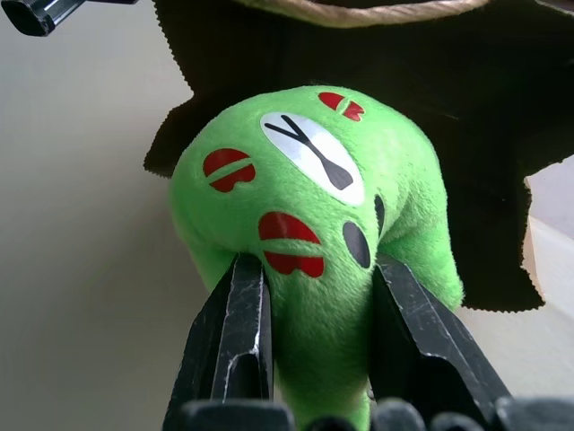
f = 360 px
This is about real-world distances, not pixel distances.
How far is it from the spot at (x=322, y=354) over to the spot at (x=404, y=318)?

About 1.9cm apart.

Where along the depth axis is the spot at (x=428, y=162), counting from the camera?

10.1cm or so.

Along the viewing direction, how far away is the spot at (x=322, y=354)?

Depth: 7.3cm.

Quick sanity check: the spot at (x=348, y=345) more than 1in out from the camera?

yes

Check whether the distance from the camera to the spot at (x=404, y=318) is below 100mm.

yes

